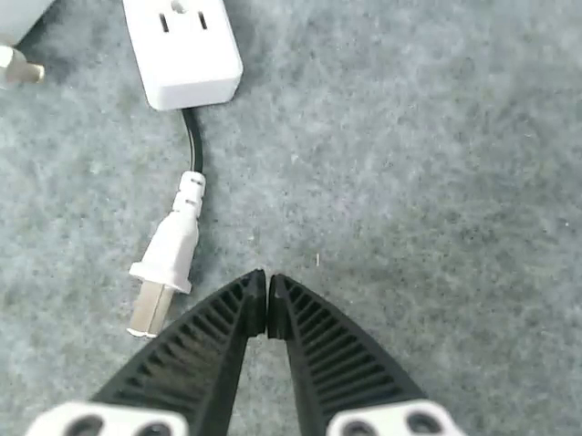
### Going by depth from the camera, is pixel (207, 171) the nearer one relative to pixel (174, 345)? (yes/no)
No

### Could you check if pixel (477, 69) is closer to the camera than 30 centimeters? (yes/no)
Yes

### Based on this photo, what's the distance between pixel (207, 171) and pixel (477, 69)? A rough figure will do.
10 centimeters

### Now find how far pixel (377, 132) is from pixel (85, 378). A rough figure will do.
13 centimeters

